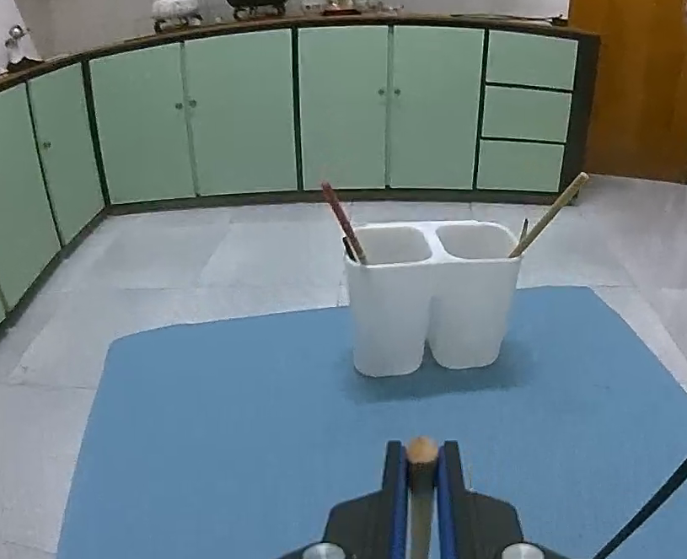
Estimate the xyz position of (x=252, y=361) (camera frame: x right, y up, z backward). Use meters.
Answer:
(-0.090, -0.078, -0.499)

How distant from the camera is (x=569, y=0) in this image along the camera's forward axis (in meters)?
2.128

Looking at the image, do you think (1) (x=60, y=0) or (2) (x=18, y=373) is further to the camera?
(1) (x=60, y=0)

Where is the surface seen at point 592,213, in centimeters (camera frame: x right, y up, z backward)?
(107.5, 30.9, -207.4)

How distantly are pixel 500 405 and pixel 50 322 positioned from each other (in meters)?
1.568

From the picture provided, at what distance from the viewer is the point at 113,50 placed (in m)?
1.887

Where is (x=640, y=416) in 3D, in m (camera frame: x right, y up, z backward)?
(0.266, -0.121, -0.401)

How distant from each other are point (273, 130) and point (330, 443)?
1829mm

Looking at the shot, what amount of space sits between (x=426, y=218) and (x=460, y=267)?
1622 mm

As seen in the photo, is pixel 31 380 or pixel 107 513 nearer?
pixel 107 513

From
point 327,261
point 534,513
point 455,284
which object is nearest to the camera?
point 534,513

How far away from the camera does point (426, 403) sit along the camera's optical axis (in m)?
0.438

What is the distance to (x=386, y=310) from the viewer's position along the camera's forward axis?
0.430m

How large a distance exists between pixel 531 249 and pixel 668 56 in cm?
157.5

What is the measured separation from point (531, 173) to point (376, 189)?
26.01 inches

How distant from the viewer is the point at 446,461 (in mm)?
107

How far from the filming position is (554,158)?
2.020 meters

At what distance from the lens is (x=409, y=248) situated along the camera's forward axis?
46.3 centimetres

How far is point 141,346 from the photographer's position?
530 mm

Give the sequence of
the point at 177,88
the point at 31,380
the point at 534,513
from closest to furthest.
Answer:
the point at 534,513 < the point at 31,380 < the point at 177,88

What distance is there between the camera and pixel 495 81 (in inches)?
74.12

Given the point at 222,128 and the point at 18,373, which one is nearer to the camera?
the point at 18,373

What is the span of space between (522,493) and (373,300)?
194mm
